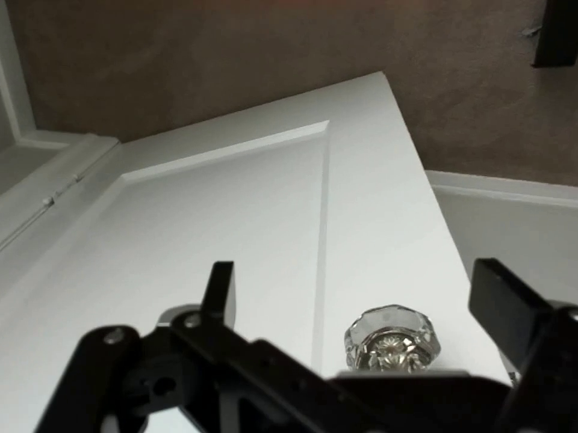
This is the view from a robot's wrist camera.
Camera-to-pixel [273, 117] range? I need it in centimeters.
around 94.9 centimeters
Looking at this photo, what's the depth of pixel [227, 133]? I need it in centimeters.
around 94.6 centimeters
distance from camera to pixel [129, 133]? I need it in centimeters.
around 114.8 centimeters
